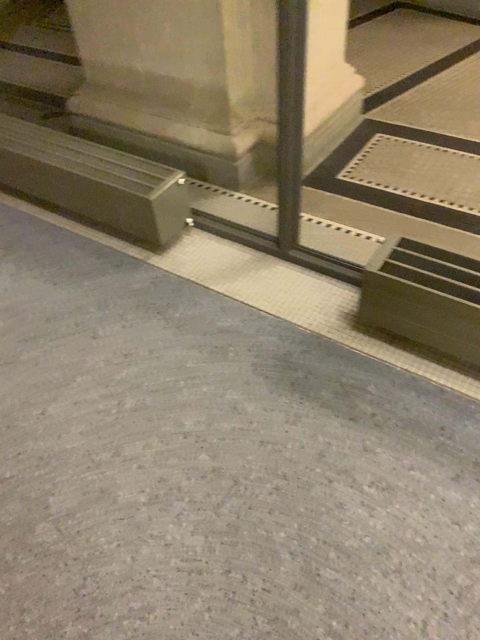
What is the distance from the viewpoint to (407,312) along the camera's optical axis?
60.4 inches

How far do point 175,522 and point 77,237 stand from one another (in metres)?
1.30

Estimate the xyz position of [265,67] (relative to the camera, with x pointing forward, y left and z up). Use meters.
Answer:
(2.12, -0.10, 0.98)

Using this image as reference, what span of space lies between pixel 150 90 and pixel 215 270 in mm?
978

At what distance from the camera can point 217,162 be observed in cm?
238

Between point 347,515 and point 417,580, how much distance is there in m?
0.21

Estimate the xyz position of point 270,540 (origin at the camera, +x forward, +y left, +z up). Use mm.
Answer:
(1288, -76, -552)

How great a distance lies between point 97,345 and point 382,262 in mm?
957

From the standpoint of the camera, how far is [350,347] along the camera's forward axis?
1.69 m

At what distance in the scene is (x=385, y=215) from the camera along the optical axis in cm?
220

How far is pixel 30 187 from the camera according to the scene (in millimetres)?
2246

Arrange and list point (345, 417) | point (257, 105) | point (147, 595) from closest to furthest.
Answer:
1. point (147, 595)
2. point (345, 417)
3. point (257, 105)

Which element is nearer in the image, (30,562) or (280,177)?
(30,562)

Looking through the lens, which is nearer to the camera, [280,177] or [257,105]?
[280,177]

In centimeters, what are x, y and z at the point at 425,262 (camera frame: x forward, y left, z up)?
(155, -55, 15)

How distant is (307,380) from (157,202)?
0.83 meters

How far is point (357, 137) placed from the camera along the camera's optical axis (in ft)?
8.79

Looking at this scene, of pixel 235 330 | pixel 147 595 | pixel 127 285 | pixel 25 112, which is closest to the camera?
pixel 147 595

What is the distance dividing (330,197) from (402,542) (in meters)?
1.50

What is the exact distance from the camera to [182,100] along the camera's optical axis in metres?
2.32

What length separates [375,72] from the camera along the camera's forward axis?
316 centimetres

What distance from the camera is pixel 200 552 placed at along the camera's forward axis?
1.28 m
